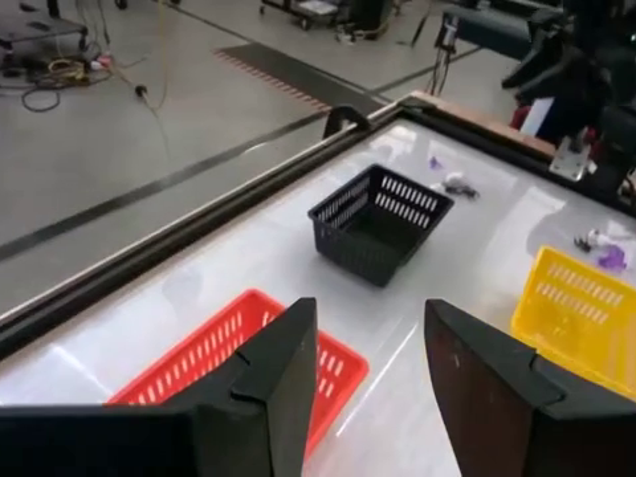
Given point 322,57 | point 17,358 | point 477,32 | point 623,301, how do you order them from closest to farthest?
point 17,358
point 623,301
point 477,32
point 322,57

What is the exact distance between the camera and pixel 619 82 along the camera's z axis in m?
0.43

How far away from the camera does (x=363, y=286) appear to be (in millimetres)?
444

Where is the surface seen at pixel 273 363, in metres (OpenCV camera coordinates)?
(-0.007, 0.021, 0.071)

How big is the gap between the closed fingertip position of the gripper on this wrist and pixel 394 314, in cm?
32.3

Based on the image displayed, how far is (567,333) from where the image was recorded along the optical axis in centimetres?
43.4

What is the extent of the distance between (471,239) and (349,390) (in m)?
0.32

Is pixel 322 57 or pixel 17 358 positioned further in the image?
pixel 322 57

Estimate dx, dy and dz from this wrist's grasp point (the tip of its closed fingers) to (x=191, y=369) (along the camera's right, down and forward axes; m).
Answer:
(-0.104, 0.073, 0.198)

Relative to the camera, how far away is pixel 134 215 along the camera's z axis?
1.86 meters

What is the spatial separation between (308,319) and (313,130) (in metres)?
2.76

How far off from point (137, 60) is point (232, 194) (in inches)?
123.75

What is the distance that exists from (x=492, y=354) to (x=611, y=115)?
714mm

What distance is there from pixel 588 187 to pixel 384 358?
0.52 meters

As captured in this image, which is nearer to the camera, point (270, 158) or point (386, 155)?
point (386, 155)

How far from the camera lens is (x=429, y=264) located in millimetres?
489

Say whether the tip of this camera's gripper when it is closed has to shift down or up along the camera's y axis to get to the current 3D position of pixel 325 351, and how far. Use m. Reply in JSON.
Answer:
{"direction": "down", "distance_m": 0.064}

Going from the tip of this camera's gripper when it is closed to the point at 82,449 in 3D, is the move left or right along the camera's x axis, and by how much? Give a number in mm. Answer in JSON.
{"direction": "left", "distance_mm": 34}

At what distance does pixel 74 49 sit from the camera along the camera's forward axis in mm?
2982

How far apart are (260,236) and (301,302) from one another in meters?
0.38

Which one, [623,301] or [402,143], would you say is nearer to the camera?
[623,301]

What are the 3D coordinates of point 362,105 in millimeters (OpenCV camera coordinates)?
(331, -987, 3183)

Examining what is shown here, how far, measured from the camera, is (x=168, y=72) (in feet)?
10.11

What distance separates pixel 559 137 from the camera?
33.03 inches

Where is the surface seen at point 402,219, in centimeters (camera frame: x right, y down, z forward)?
(10.6, -2.4, 53.9)

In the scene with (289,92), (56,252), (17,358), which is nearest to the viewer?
(17,358)

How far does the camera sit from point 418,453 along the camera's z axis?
318mm
